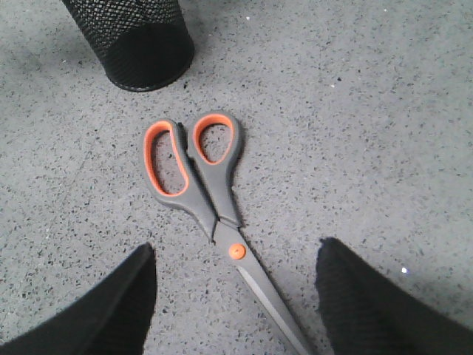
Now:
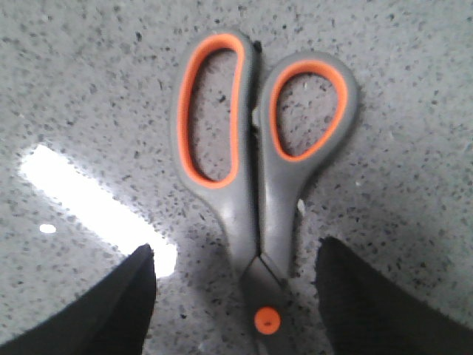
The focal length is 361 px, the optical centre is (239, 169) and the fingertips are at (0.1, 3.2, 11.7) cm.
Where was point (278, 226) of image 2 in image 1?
[223, 200]
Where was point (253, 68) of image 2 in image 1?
[180, 132]
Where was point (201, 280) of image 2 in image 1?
[192, 253]
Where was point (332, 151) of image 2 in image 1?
[235, 152]
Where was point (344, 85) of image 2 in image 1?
[229, 121]
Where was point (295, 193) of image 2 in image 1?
[226, 180]
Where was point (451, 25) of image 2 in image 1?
[274, 77]
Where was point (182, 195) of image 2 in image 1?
[164, 213]
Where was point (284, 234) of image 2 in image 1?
[227, 202]
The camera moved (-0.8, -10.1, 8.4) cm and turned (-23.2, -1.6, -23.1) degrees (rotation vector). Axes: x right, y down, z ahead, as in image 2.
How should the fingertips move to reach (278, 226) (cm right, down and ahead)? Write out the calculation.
In image 1: (223, 200)
Lens distortion: small
With the camera's turn undone = (223, 200) rotated by (23.2, 1.6, 23.1) degrees = (251, 47)
Shift in y = 47 − 226 = -179 px
Pixels from centre = 47 − 169 = -122 px
Depth = (focal length × move down − pixels from centre × move ahead) ÷ shift = (361 × (-10.1) − (-122) × 8.4) ÷ (-179) = (-3646.1 − (-1024.8)) ÷ (-179) = -2621.3 ÷ (-179) = 14.6 cm
Right of the camera = (x − centre x) × depth ÷ focal length = (278 − 239) × 14.6 ÷ 361 = 1.6 cm
Down from the camera = (y − centre y) × depth ÷ focal length = (226 − 169) × 14.6 ÷ 361 = 2.3 cm
Offset = (right, down, depth) − fingertips = (1.6, 2.3, 14.6) − (0.1, 3.2, 11.7) = (1.5, -0.9, 2.9) cm
Between the fingers? no
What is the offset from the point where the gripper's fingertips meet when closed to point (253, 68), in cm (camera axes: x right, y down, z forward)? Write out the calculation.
In image 1: (180, 132)
Lens distortion: small
With the camera's turn undone = (180, 132) rotated by (23.2, 1.6, 23.1) degrees = (236, -49)
Shift in y = -49 − 68 = -117 px
Pixels from centre = -49 − 169 = -218 px
Depth = (focal length × move down − pixels from centre × move ahead) ÷ shift = (361 × (-10.1) − (-218) × 8.4) ÷ (-117) = (-3646.1 − (-1831.2)) ÷ (-117) = -1814.9 ÷ (-117) = 15.5 cm
Right of the camera = (x − centre x) × depth ÷ focal length = (253 − 239) × 15.5 ÷ 361 = 0.6 cm
Down from the camera = (y − centre y) × depth ÷ focal length = (68 − 169) × 15.5 ÷ 361 = -4.3 cm
Offset = (right, down, depth) − fingertips = (0.6, -4.3, 15.5) − (0.1, 3.2, 11.7) = (0.5, -7.5, 3.8) cm
Between the fingers? no
